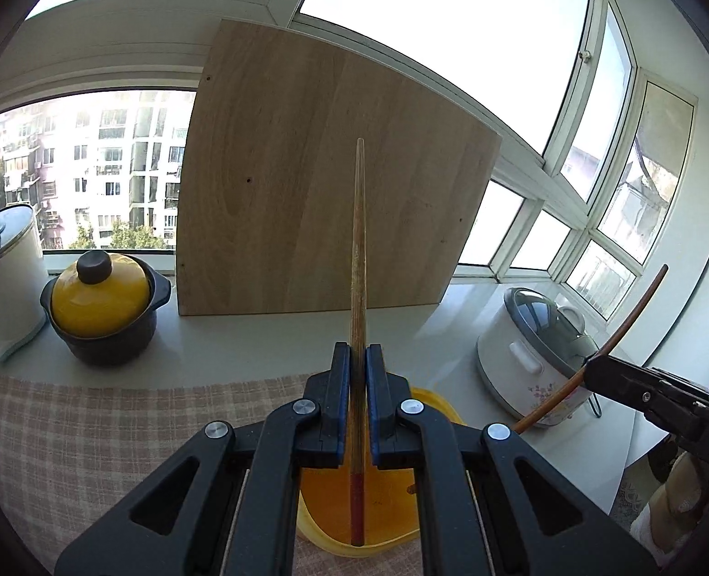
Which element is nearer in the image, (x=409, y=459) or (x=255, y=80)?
(x=409, y=459)

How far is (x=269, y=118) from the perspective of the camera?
11.32 inches

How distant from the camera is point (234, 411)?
0.933ft

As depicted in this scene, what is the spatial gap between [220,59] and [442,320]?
0.619m

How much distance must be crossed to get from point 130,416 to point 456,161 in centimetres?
62.5

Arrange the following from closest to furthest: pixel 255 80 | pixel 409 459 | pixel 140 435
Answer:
1. pixel 409 459
2. pixel 140 435
3. pixel 255 80

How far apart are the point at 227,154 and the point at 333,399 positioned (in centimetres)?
31.9

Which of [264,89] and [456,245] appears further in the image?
[456,245]

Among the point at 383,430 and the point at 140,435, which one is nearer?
the point at 383,430

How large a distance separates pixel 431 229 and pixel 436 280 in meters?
0.135

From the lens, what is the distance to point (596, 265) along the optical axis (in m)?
1.150

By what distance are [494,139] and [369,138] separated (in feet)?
0.991

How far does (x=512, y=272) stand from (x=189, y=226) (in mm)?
1132

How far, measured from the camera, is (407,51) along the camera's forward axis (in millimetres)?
382

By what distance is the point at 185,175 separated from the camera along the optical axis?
27.6 centimetres

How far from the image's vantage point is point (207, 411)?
0.270m

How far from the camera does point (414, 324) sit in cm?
55.3

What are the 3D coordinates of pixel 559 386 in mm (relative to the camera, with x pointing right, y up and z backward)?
(313, -153, -326)

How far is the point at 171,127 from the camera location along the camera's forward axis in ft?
1.023

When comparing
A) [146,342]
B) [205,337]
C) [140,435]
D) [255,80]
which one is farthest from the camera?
[205,337]

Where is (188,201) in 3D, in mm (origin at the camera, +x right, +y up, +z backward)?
(-207, 107, -294)

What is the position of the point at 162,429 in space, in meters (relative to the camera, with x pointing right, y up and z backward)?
(-0.209, -0.156, -0.225)

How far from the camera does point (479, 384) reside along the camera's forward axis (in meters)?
0.460
